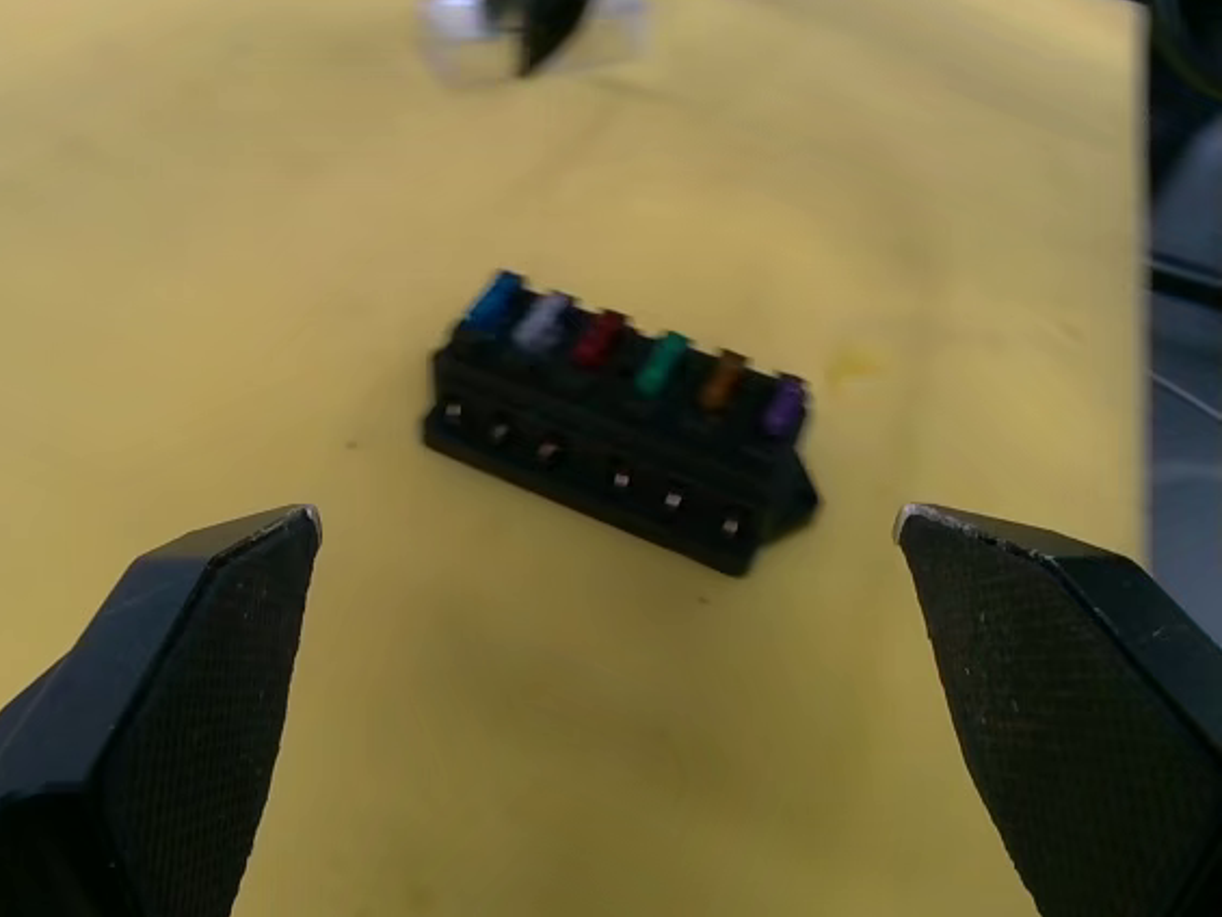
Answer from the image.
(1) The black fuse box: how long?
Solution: approx. 4.2 in
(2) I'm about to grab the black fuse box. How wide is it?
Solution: approx. 1.9 in
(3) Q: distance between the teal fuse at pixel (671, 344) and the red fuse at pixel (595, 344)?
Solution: approx. 0.8 in
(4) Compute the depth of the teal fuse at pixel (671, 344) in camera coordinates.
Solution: approx. 8.6 in
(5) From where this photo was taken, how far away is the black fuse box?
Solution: approx. 8.3 in
